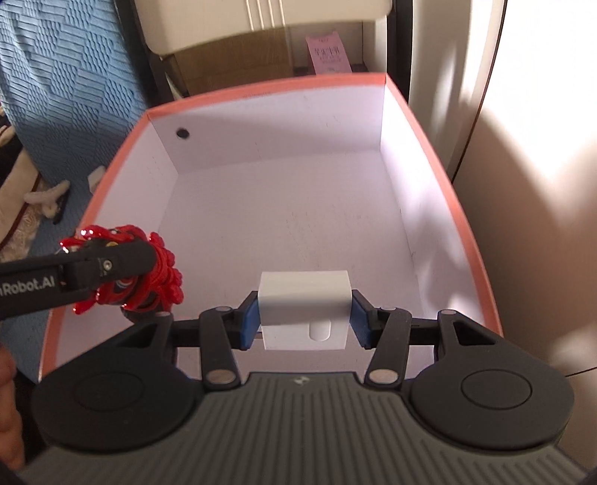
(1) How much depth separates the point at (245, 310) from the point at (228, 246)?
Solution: 202 millimeters.
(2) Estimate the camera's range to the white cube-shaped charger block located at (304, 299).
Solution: 117 millimeters.
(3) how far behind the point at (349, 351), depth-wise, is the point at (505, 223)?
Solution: 82 millimeters.
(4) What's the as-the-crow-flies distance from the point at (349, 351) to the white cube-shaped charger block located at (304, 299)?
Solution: 134 millimeters.
